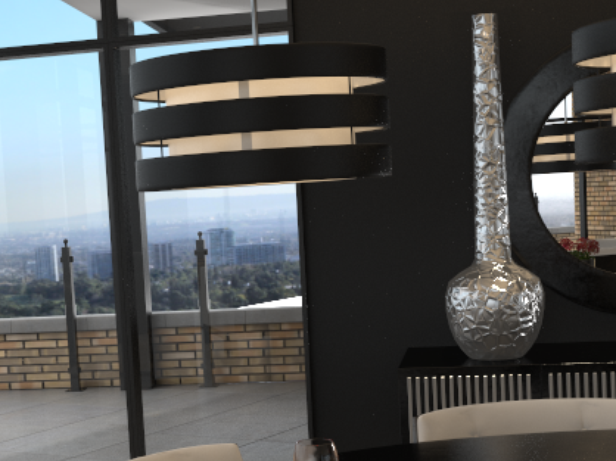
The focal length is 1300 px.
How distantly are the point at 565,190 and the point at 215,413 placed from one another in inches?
63.5

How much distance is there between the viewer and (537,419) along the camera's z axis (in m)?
3.51

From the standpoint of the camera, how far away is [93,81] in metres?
5.27

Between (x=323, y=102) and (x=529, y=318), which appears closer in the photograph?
(x=323, y=102)

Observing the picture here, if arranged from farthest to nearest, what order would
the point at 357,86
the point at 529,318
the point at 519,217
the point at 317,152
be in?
the point at 519,217 > the point at 529,318 > the point at 357,86 > the point at 317,152

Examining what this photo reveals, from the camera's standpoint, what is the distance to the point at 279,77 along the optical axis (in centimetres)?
251

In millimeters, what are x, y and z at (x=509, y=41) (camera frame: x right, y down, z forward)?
(745, -701, 5074)

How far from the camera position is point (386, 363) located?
517cm

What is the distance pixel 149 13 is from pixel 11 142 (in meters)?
0.77

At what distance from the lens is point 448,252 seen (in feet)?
16.8

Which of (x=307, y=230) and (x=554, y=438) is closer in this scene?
(x=554, y=438)

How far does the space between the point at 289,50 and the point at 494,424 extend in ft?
4.60

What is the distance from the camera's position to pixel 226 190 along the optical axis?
5225 mm

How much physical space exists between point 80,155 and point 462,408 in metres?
2.38

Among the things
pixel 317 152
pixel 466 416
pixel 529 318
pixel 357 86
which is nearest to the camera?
pixel 317 152

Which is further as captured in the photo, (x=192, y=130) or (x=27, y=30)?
(x=27, y=30)

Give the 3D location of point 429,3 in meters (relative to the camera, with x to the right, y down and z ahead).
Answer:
(0.45, -0.85, 5.10)

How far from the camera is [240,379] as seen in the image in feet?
17.2

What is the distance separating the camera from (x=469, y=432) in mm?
3457

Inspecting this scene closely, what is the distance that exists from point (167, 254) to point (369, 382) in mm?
961

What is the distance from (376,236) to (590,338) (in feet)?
2.94

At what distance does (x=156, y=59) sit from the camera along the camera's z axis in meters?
2.58

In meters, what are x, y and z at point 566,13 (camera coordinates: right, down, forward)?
(0.95, -0.79, 5.04)
